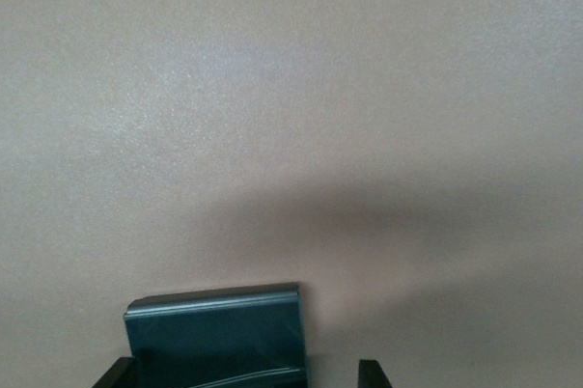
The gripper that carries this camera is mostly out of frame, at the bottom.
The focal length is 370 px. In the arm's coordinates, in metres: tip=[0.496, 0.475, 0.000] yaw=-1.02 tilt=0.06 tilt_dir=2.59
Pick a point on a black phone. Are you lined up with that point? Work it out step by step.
Black phone: at (221, 358)
Going straight down, the gripper lands at: (251, 369)
Offset right in the picture: about -0.011 m
Offset up in the picture: about 0.010 m
Picture right, in the arm's axes = (cos(yaw), sin(yaw)) = (cos(-1.02), sin(-1.02)) = (0.523, -0.852)
Picture up, in the arm's axes = (-sin(yaw), cos(yaw)) = (0.852, 0.523)
Move = offset right * picture right + offset up * picture up = -0.011 * (0.523, -0.852) + 0.010 * (0.852, 0.523) = (0.003, 0.015) m
New position = tip + move = (0.496, 0.475) + (0.003, 0.015) = (0.499, 0.490) m
Length of the move = sqrt(0.003^2 + 0.015^2) = 0.015 m
Lined up (within 0.02 m)? 0.015 < 0.02, so yes
